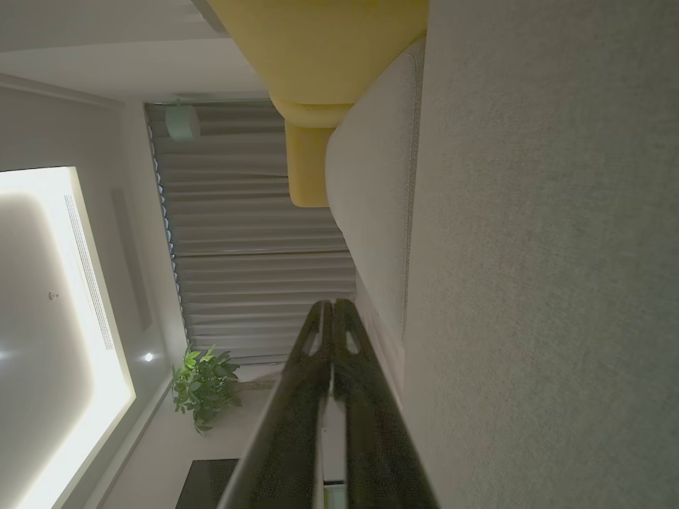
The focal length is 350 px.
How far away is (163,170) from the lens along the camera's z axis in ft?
11.97

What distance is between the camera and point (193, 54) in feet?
6.10

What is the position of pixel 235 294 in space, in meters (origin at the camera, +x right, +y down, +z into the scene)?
(-1.220, 0.473, 4.038)

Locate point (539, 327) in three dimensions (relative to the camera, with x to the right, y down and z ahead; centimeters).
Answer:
(10.1, 3.7, 17.5)

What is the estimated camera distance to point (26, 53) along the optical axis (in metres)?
1.65

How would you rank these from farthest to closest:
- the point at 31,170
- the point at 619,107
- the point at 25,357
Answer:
the point at 31,170 > the point at 25,357 > the point at 619,107

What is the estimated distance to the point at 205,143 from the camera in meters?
3.60

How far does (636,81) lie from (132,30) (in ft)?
6.63

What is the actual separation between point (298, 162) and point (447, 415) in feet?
8.81

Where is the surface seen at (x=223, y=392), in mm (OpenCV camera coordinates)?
(-1168, 1390, 3376)

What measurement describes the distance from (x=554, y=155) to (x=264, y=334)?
4.27 metres

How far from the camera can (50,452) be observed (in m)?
2.09

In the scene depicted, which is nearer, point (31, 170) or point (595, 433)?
point (595, 433)

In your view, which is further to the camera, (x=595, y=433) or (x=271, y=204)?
(x=271, y=204)

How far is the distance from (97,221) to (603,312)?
3.68 meters

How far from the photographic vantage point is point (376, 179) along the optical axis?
69.6 centimetres

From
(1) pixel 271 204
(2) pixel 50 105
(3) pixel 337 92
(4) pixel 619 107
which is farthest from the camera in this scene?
(1) pixel 271 204

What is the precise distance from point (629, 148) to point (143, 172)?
13.497 feet

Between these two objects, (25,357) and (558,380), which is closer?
(558,380)

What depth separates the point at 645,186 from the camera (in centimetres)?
12.4

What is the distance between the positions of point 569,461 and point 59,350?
10.239 feet

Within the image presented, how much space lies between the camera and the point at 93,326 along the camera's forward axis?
279.2 centimetres

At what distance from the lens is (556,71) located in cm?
16.6
